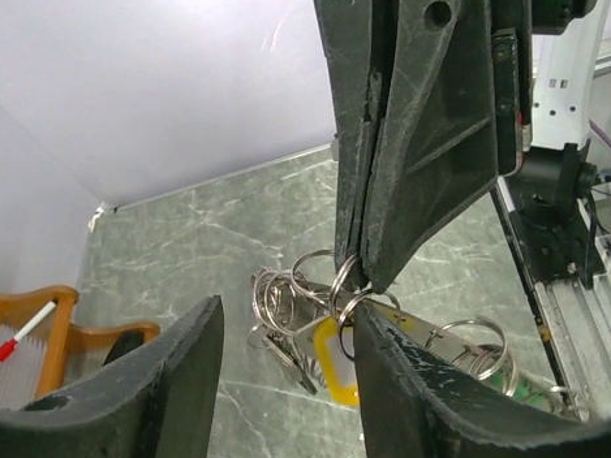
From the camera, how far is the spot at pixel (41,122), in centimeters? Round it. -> 86 cm.
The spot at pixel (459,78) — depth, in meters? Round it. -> 0.17 m.
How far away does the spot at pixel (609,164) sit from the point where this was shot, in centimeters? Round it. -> 75 cm.
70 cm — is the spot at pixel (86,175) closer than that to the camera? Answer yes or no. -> No.
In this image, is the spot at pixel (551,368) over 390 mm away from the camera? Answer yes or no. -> Yes.
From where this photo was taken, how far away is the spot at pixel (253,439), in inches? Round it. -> 25 in.
